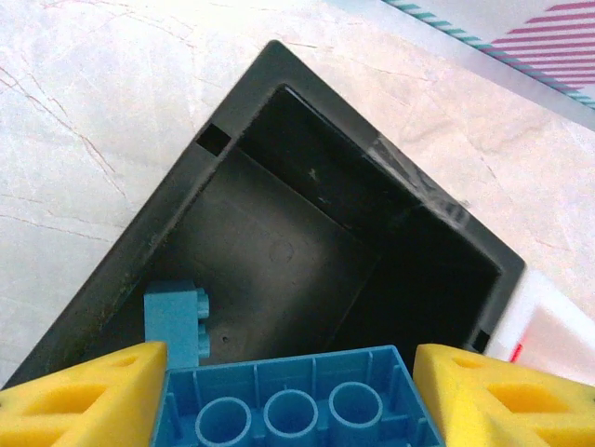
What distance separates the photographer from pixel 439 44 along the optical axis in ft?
0.751

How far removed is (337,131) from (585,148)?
0.246m

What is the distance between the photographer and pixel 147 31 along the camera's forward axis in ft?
0.536

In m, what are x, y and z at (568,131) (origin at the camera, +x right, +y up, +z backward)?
(0.192, 0.064, -0.251)

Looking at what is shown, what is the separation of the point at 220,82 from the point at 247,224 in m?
0.069

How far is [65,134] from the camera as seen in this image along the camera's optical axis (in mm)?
153

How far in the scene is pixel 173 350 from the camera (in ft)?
0.406

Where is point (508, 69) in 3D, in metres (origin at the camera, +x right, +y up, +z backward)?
(0.149, 0.107, -0.249)

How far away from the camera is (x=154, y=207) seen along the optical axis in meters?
0.092

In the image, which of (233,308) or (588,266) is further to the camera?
(588,266)

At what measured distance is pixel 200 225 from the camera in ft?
0.554

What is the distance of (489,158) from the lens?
9.00 inches

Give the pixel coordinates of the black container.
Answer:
(280,234)

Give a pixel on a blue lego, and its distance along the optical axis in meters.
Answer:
(293,405), 0.086 meters

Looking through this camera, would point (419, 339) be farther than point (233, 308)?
No

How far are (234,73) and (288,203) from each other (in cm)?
6.8

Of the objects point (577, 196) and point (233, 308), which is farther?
point (577, 196)

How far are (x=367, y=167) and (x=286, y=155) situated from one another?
1.63 inches

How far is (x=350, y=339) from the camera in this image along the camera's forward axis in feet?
0.580
